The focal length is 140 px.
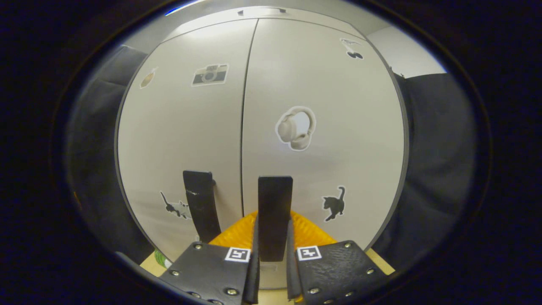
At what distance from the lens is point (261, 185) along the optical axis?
0.308 ft

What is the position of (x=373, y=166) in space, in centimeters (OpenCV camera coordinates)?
(11.2, 1.3, 11.8)

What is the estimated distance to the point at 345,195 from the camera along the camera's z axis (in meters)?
0.120

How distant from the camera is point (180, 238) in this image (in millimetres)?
123

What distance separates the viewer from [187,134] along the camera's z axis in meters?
0.110

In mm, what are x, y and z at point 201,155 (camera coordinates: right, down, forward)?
(-64, -1, 112)

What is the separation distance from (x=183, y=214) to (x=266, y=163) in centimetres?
12.0

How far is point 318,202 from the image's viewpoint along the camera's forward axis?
0.119 m

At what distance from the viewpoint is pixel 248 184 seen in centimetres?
11.6

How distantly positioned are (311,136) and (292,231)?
0.091m

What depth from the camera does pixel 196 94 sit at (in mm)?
106

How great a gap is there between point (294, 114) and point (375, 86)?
127 millimetres

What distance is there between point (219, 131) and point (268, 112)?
0.153ft

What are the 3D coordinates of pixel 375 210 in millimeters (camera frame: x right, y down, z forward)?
(135, 80, 125)

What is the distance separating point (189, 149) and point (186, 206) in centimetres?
7.0

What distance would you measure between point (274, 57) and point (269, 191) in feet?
0.482

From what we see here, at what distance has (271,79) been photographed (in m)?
0.109

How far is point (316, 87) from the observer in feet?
0.362
